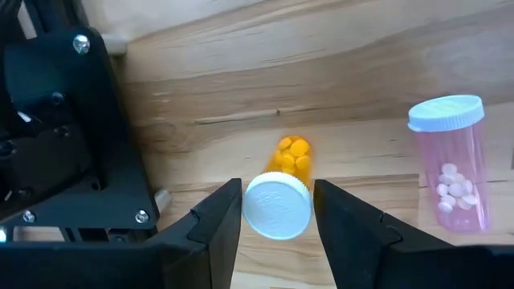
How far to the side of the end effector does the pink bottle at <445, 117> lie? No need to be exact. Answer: 7 cm to the right
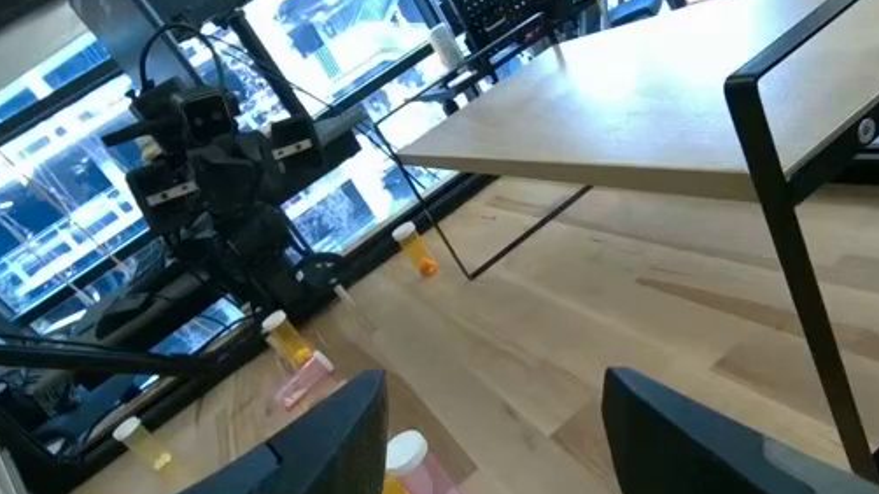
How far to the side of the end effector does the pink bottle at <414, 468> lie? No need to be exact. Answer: 3 cm to the left
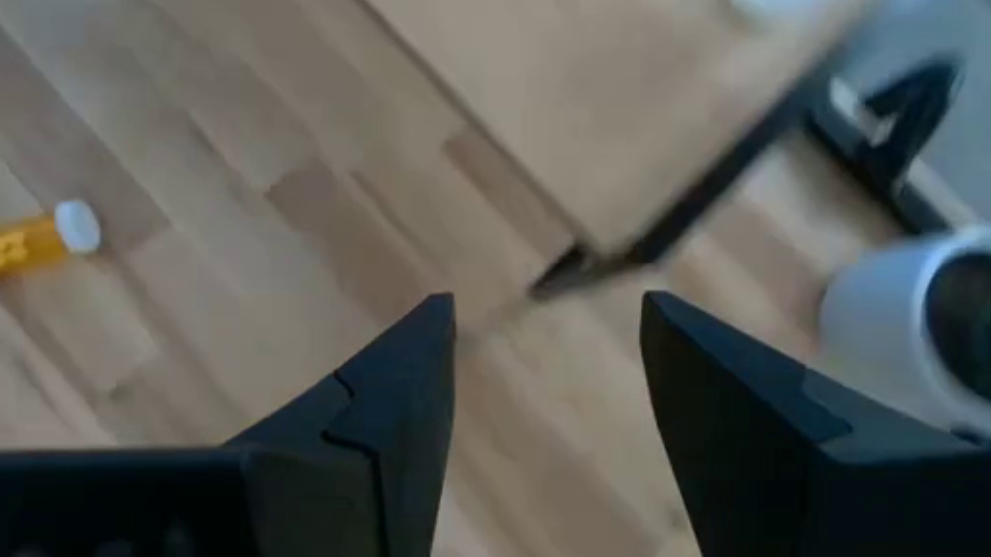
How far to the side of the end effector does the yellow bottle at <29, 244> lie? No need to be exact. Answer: 25 cm to the left
